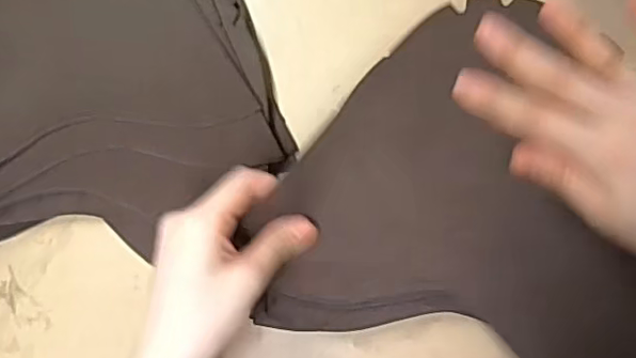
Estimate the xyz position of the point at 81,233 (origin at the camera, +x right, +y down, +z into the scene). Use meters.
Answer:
(-0.168, 0.039, 0.447)

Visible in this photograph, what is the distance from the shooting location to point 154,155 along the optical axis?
422 millimetres

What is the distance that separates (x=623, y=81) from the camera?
29.9 cm

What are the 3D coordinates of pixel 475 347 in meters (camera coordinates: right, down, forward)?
(0.102, 0.109, 0.395)

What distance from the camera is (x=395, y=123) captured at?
37.7cm

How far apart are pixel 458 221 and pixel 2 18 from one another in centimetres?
34.0

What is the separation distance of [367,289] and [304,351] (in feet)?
0.21

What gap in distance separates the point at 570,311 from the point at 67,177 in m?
0.34

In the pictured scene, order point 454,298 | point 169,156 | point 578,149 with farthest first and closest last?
point 169,156 → point 454,298 → point 578,149

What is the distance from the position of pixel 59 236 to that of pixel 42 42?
0.446 feet

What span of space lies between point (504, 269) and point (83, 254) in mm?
288

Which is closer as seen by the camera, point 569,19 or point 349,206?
point 569,19

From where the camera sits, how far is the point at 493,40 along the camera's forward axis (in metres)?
0.31

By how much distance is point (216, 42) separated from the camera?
0.43m

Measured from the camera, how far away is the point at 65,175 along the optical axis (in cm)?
44.0

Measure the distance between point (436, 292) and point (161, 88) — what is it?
23.0 centimetres

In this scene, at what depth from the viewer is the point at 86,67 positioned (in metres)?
0.44

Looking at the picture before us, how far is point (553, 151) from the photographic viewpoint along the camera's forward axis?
0.31 m

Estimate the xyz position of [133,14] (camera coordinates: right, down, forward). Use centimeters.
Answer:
(-12.7, -11.3, 43.6)

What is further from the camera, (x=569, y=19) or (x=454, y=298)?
(x=454, y=298)

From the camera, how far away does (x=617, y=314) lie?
1.128 ft

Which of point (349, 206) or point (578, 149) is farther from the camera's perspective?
point (349, 206)

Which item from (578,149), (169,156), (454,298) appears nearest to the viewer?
(578,149)
